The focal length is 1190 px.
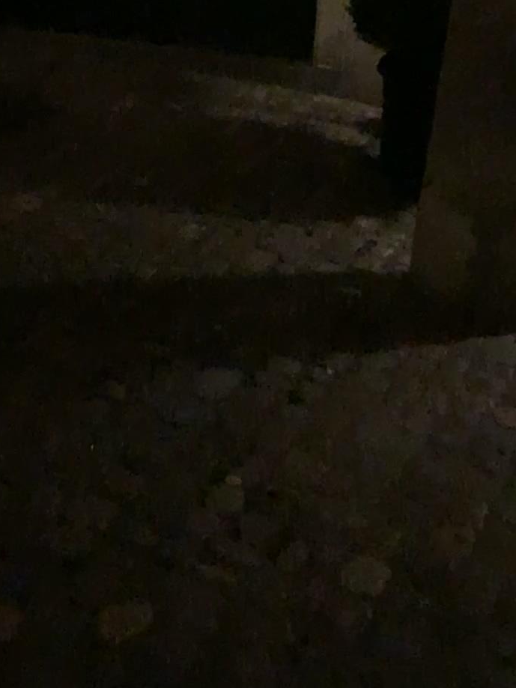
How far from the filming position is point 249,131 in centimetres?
493

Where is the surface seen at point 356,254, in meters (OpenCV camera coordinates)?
(0.32, -0.29, 3.89)

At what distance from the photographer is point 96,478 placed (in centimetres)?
261

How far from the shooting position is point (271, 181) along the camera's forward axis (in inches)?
174

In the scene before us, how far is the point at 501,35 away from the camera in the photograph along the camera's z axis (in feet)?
10.3

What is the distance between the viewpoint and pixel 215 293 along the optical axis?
3533 millimetres

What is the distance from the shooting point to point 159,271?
3633 millimetres

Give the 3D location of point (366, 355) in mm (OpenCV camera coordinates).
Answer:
(296, 29, 3315)

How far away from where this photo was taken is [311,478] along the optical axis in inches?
107

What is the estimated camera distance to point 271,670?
215 centimetres

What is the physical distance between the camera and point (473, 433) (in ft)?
9.74
